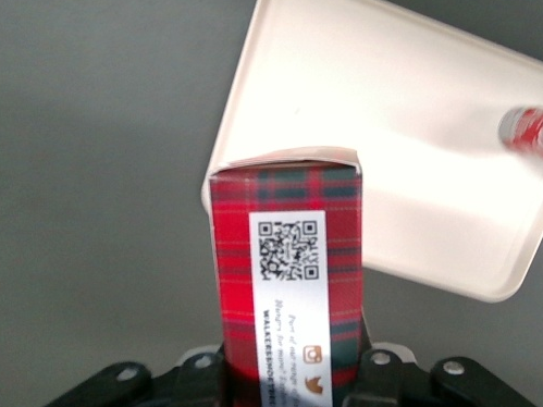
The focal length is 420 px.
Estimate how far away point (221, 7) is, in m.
0.415
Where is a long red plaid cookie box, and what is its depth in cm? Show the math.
Location: (285, 217)
Endpoints: (220, 295), (361, 293)
Span in the image = sqrt((361 - 220)^2 + (295 - 293)^2) = 141 px
Physical span ≈ 3.6 cm
Depth = focal length * physical span / span in the image = 420 * 3.6 / 141 = 10.7 cm
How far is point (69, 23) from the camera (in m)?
0.408
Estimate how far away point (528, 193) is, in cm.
48.0
